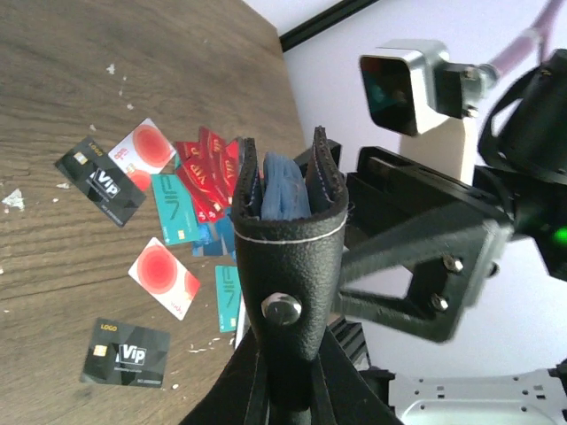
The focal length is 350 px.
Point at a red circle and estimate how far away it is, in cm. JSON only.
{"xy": [156, 263], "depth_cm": 38.2}
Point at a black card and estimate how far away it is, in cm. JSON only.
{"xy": [85, 164], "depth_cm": 33.9}
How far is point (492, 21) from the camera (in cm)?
69.3
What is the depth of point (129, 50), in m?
0.427
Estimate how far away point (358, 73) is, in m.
0.825
